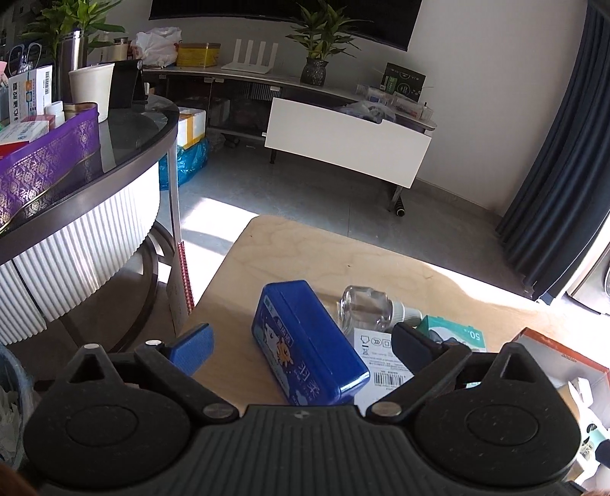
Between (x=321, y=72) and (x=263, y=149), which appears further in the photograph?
(x=263, y=149)

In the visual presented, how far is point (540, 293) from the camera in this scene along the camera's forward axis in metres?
0.859

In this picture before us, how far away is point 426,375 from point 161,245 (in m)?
0.735

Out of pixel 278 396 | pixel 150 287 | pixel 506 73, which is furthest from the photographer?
pixel 506 73

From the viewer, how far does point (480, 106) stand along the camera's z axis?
37.49 inches

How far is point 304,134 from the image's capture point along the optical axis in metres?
0.865

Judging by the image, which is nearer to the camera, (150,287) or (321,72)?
(150,287)

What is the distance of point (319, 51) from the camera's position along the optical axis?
832mm

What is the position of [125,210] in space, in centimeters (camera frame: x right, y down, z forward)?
(-25.2, -7.2, 33.8)

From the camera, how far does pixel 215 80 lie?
866 millimetres

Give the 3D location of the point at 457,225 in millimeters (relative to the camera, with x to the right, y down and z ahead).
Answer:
(689, -167, 1171)

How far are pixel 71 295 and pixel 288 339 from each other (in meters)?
0.319

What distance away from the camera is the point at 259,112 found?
1057mm

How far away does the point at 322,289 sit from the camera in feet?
0.810

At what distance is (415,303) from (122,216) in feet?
1.249

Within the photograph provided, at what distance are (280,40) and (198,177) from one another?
0.669 meters

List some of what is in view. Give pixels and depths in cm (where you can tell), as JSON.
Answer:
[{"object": "teal plaster box", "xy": [458, 333], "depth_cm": 20.4}, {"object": "wooden bench", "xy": [305, 260], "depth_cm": 27.0}, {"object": "blue tin", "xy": [309, 343], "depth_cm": 14.6}, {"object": "clear glass bottle", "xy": [366, 309]}, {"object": "white barcode box", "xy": [381, 362], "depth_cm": 17.8}]

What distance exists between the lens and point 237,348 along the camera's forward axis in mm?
189
